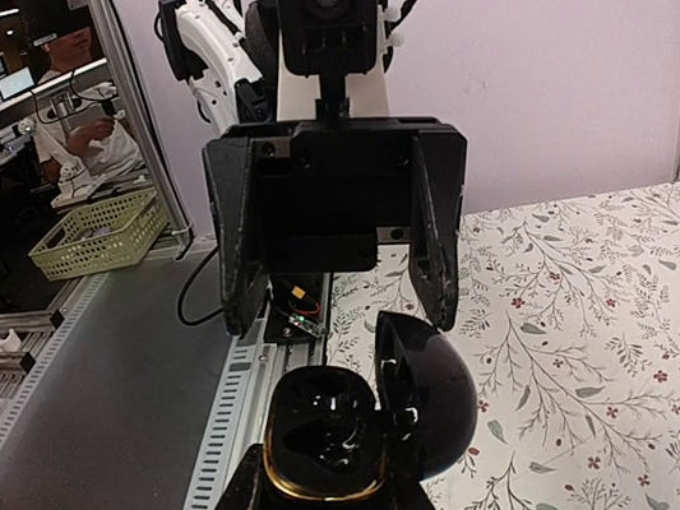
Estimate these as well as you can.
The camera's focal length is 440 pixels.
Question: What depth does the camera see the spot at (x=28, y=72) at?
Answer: 302.1 cm or so.

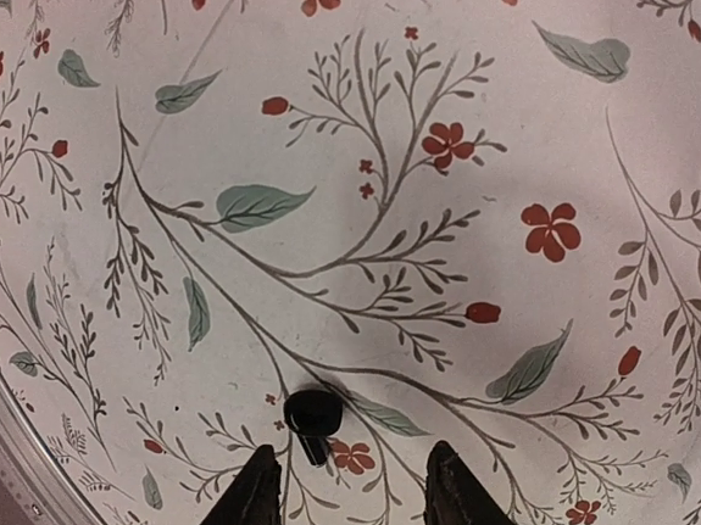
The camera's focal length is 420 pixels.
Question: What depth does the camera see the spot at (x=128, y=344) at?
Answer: 14.6 cm or so.

